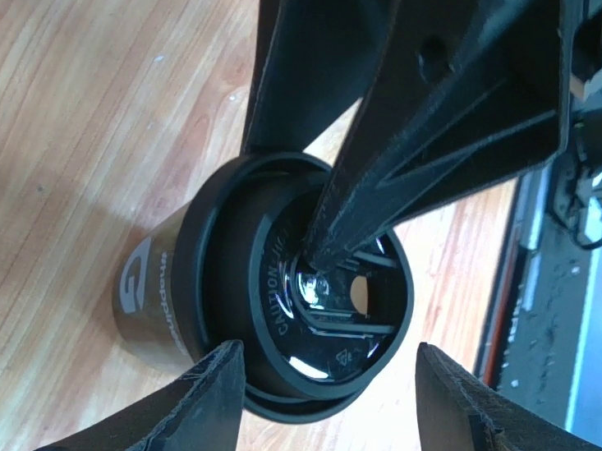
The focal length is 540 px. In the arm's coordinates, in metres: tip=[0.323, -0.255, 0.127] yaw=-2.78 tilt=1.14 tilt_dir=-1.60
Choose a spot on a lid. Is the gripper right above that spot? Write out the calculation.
Lid: pixel (343, 300)
Going straight down, the gripper lands at: (306, 360)
Offset right in the picture ≈ 0.017 m
Offset up in the picture ≈ 0.019 m
Picture right, in the arm's axes = (cos(yaw), sin(yaw)) = (cos(-2.78), sin(-2.78)) = (-0.935, -0.354)
Picture up, in the arm's axes = (-sin(yaw), cos(yaw)) = (0.354, -0.935)
Move = offset right × picture right + offset up × picture up = 0.017 × (-0.935, -0.354) + 0.019 × (0.354, -0.935) = (-0.009, -0.024) m
New position = tip + move = (0.323, -0.255) + (-0.009, -0.024) = (0.314, -0.279) m
Distance to move = √((-0.009)² + (-0.024)²) = 0.026 m
Lined up (within 0.02 m)? 0.026 ≥ 0.02, so no
